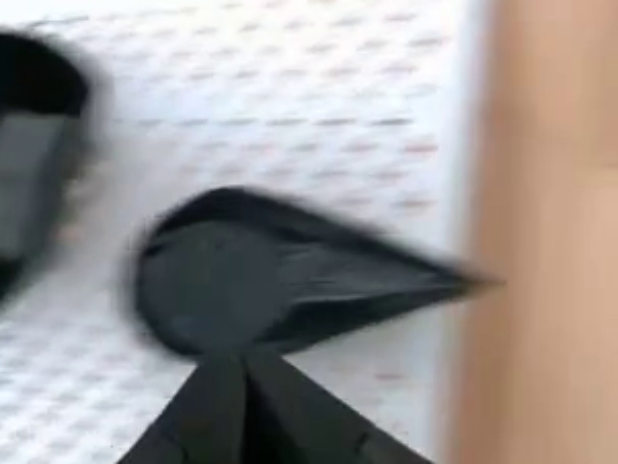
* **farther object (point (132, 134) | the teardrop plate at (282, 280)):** Point (132, 134)
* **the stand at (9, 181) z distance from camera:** 7.5 inches
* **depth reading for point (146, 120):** 8.3 inches
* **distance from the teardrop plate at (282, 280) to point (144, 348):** 2.3 inches
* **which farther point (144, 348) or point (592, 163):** Point (592, 163)
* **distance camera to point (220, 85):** 8.2 inches
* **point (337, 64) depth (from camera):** 7.9 inches
